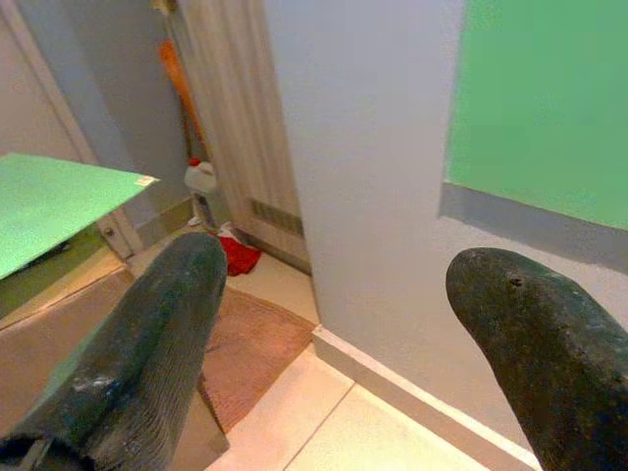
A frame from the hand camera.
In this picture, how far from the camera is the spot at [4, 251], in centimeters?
48.3
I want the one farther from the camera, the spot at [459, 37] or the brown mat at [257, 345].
brown mat at [257, 345]
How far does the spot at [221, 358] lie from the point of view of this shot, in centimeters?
97.0
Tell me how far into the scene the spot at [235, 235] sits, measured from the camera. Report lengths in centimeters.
127.6
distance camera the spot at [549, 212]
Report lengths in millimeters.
402
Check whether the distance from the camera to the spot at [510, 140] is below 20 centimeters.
No
